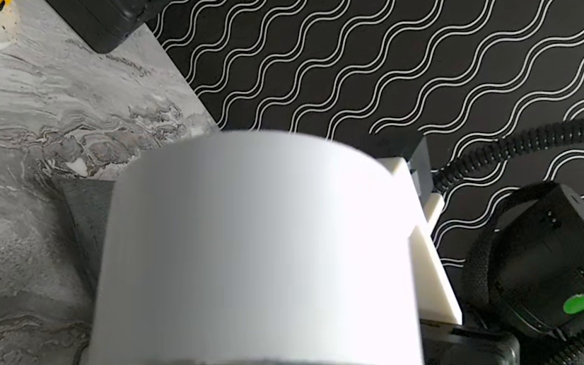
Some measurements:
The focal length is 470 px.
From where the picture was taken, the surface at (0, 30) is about 42.6 cm away.
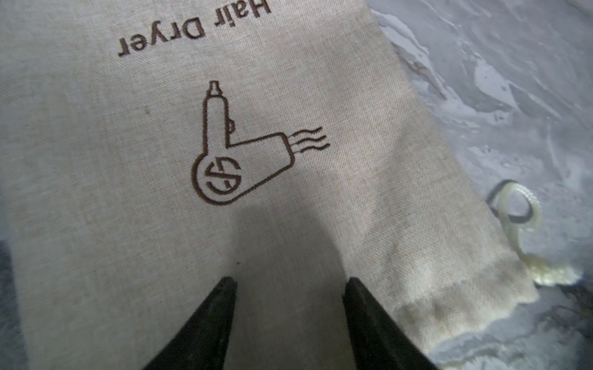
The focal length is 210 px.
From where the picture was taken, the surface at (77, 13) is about 11.5 cm away.
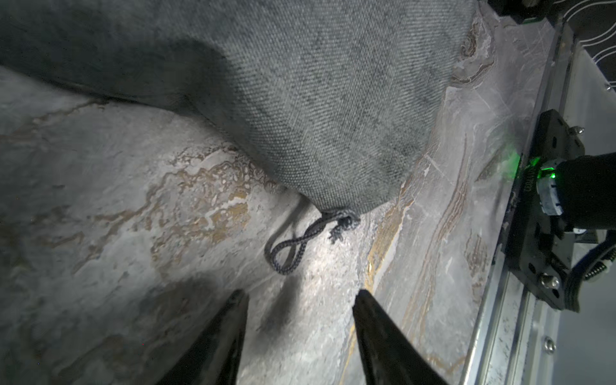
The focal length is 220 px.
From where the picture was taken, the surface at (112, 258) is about 9.9 cm away.
